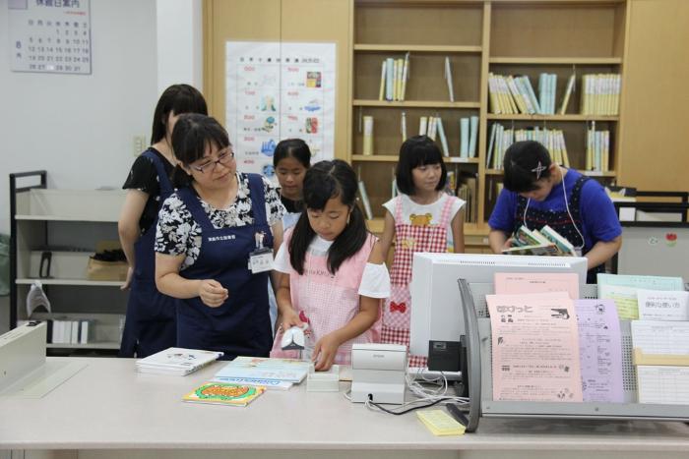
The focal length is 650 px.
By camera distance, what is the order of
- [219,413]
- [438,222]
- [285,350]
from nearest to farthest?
[219,413] < [285,350] < [438,222]

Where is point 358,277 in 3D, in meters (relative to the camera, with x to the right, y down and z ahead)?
(0.04, 0.15, 2.05)

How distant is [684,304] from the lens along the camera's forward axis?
157cm

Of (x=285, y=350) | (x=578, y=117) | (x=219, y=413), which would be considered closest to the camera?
(x=219, y=413)

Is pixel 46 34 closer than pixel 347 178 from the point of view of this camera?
No

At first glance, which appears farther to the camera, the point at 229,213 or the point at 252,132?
the point at 252,132

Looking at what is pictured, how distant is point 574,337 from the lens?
1.49 meters

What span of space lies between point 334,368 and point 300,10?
2.92 metres

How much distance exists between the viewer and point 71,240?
14.7 feet

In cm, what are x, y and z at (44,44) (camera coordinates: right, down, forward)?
(-202, -125, 439)

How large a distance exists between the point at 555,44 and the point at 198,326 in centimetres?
347

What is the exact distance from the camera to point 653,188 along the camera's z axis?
13.8 ft

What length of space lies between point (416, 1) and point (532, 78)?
3.14 ft

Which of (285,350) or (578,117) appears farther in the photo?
(578,117)

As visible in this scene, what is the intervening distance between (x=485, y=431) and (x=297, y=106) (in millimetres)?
3090

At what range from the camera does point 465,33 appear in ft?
14.7

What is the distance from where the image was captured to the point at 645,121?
163 inches

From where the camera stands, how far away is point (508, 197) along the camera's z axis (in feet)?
9.09

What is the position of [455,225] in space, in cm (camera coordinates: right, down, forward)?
(51, -2, 297)

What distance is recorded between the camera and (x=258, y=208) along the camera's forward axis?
209 cm

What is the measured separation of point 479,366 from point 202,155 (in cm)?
100

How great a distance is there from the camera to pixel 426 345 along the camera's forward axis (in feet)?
5.51

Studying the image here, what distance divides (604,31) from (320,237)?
3.27 m
